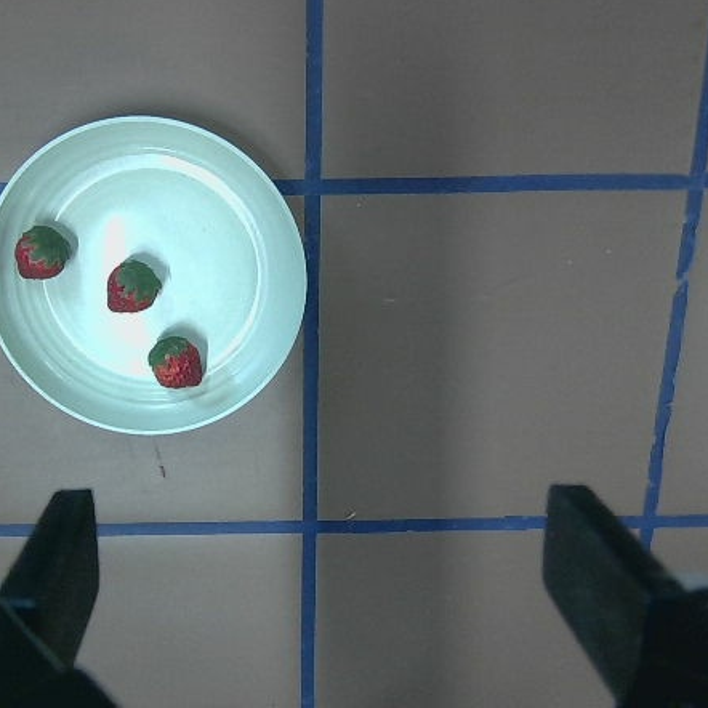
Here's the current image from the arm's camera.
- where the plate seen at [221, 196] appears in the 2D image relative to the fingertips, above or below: above
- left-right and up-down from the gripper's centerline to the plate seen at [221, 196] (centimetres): 4.5 left, 5.2 up
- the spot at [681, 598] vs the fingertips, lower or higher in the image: lower
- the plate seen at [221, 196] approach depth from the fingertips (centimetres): 31.1
